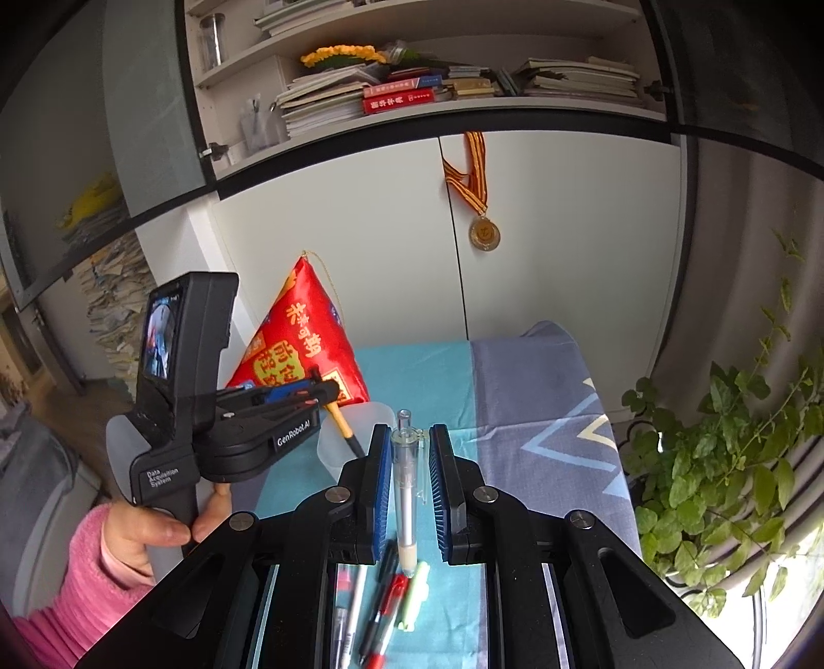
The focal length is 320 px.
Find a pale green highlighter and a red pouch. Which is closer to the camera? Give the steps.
Pale green highlighter: pixel (418, 588), depth: about 21.1 cm
Red pouch: pixel (302, 333), depth: about 36.2 cm
Depths: 21.1 < 36.2
Answer: pale green highlighter
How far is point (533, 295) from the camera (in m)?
0.640
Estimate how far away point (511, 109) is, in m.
0.433
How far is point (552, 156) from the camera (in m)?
0.458
